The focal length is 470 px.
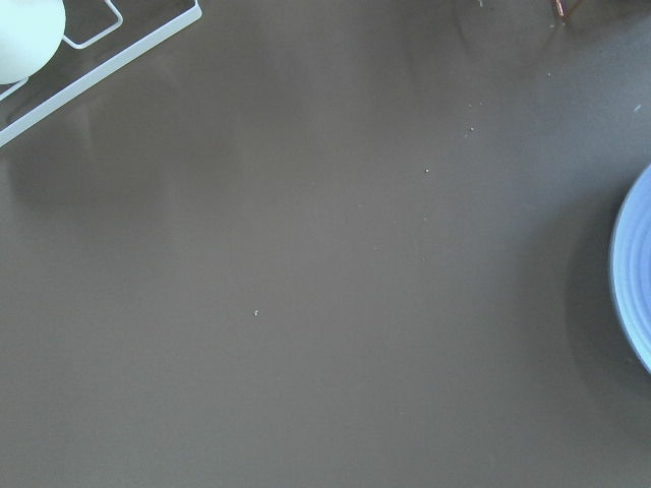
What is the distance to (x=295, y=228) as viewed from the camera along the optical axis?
368mm

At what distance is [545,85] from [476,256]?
149 millimetres

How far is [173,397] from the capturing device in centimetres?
35.6

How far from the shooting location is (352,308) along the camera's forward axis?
1.184 feet

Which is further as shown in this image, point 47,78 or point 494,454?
point 47,78

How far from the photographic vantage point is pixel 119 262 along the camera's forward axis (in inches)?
14.43

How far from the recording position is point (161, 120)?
1.240ft

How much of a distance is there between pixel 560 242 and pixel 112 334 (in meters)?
0.351

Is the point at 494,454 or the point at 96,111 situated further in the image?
the point at 96,111

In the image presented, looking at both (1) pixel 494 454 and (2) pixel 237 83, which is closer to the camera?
(1) pixel 494 454

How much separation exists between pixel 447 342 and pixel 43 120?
1.193 feet

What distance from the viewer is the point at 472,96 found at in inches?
14.83

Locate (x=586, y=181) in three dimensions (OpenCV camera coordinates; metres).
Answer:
(0.203, -0.051, 0.369)

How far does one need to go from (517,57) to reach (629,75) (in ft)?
0.297

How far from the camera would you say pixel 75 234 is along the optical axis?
369mm

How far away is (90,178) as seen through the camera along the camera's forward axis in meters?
0.374

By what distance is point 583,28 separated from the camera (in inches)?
15.01

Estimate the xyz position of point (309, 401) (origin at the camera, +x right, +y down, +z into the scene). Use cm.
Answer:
(-1.2, 11.6, 35.4)

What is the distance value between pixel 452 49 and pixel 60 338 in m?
0.381

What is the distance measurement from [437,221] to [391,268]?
52 millimetres

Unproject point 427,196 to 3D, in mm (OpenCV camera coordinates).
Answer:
(79, -39, 369)
